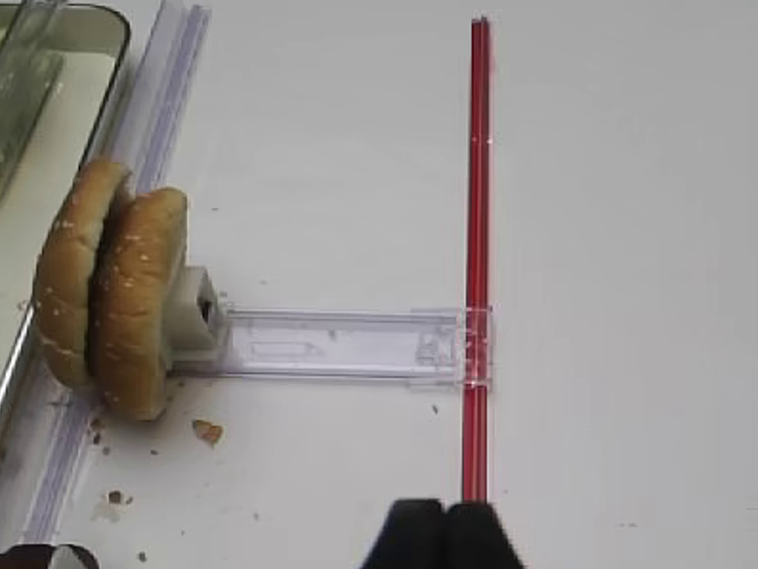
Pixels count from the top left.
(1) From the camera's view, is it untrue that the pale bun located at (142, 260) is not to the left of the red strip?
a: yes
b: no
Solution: a
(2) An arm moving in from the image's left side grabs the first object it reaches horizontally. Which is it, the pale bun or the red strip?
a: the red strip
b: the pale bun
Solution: b
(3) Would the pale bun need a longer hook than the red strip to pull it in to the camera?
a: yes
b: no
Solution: b
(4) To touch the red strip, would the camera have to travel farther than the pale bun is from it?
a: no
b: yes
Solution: b
